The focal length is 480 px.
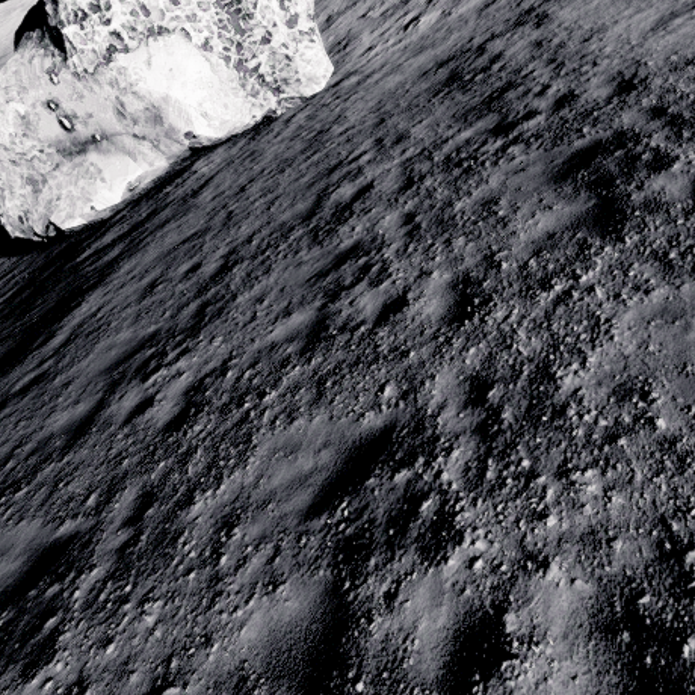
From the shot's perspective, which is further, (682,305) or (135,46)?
(135,46)

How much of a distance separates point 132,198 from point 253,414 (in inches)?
573

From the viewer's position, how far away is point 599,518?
363 cm

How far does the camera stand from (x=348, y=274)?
767cm

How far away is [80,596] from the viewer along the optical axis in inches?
208

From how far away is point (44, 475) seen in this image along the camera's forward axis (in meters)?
7.31

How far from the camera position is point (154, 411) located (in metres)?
7.23

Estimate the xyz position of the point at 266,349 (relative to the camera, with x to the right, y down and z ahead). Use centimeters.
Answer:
(-118, 2, 713)

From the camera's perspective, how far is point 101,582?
208 inches

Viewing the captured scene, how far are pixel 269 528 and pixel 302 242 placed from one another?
228 inches

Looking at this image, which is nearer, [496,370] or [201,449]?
[496,370]

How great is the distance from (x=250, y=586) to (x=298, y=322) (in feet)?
12.5

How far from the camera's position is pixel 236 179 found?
46.4 feet

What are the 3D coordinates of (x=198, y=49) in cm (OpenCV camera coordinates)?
(-431, -870, 1381)

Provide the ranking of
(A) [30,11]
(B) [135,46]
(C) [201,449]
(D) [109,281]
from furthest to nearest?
1. (A) [30,11]
2. (B) [135,46]
3. (D) [109,281]
4. (C) [201,449]

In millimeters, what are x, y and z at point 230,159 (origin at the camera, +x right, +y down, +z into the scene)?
(-3875, -6281, 15920)

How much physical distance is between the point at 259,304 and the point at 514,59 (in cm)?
890

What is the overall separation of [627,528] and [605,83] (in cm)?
847

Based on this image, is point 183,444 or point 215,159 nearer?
point 183,444

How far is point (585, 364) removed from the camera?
182 inches

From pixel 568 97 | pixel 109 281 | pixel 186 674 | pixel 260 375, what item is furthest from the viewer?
pixel 109 281

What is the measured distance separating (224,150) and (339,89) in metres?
4.60

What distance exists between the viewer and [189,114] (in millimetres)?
14166
